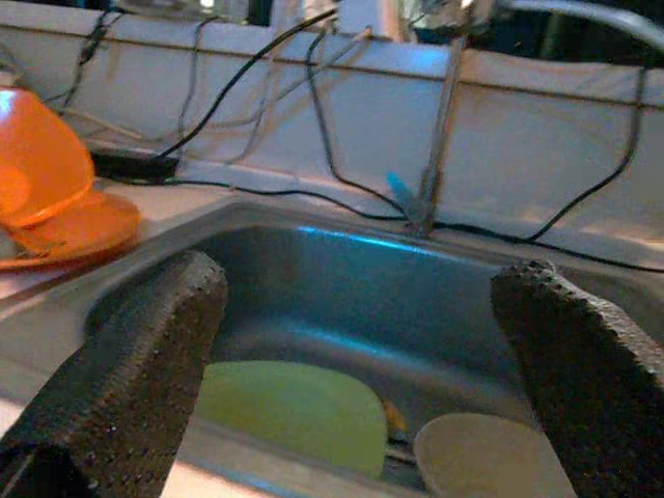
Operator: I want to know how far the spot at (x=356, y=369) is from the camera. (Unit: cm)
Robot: That's 54.7 centimetres.
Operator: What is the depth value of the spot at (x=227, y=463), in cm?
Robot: Estimated at 19.4 centimetres.
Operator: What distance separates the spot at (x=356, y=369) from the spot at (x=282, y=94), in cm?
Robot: That's roughly 38.9 centimetres.
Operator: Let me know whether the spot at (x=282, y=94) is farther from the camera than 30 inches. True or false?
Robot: False.
